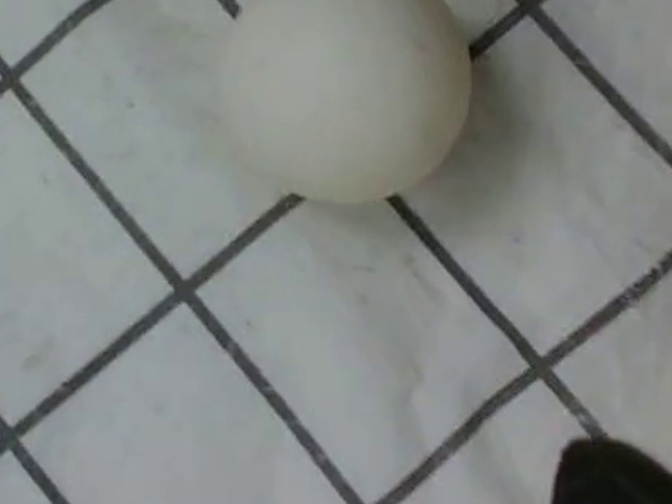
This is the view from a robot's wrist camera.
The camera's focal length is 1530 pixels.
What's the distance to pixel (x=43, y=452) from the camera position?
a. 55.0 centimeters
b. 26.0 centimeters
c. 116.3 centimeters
b

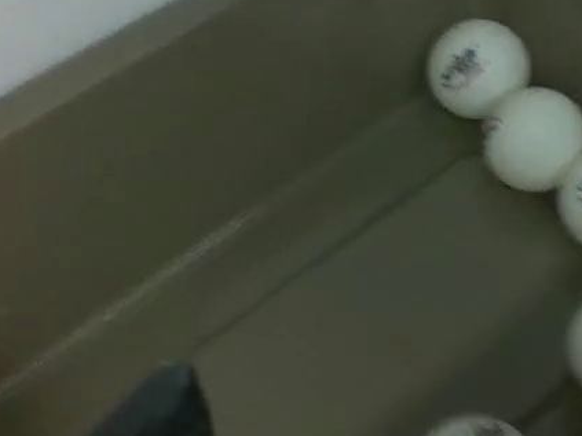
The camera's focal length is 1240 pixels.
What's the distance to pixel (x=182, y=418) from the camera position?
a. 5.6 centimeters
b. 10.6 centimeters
b

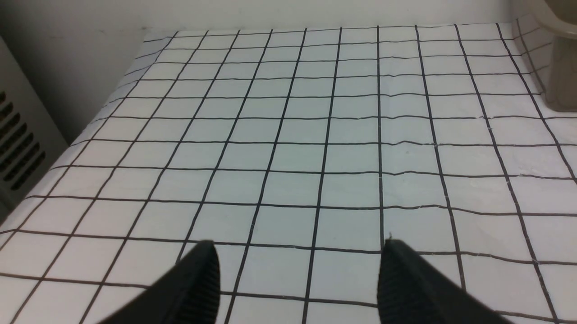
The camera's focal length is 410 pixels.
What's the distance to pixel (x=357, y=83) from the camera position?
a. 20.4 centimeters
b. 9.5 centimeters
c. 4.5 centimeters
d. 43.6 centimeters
d

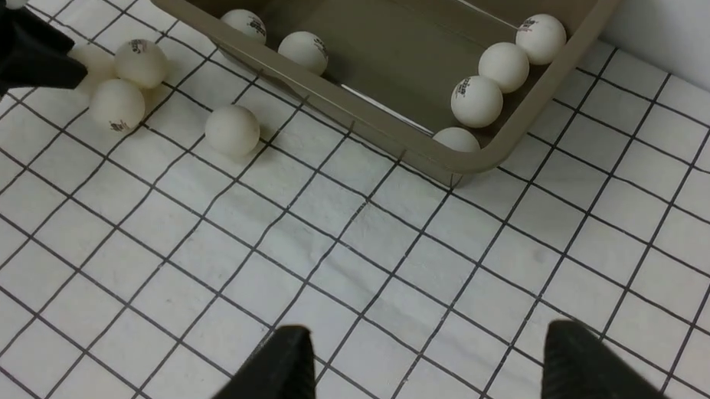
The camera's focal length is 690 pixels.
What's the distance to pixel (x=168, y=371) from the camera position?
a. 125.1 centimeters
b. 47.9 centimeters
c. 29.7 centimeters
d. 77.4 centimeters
b

